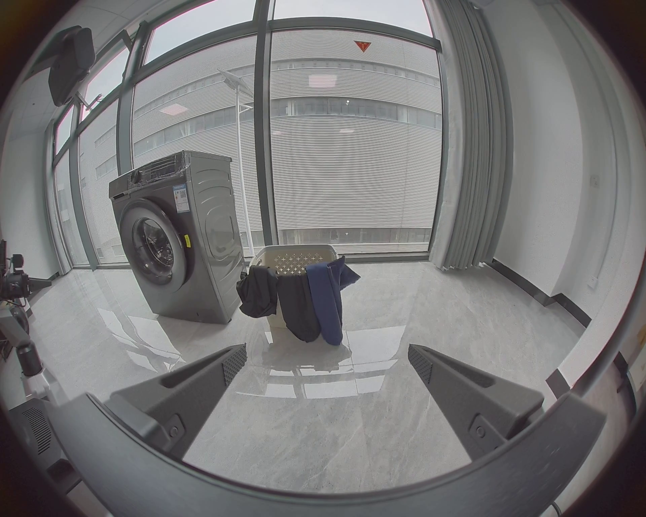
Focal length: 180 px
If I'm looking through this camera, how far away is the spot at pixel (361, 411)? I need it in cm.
Roughly 46.1 cm from the viewpoint.

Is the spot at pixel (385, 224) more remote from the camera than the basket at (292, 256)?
yes

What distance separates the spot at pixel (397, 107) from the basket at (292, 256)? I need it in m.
The distance is about 1.394 m.

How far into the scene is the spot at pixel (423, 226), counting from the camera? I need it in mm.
The depth is 1465 mm.

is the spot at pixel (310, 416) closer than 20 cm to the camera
no

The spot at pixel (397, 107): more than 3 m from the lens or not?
no

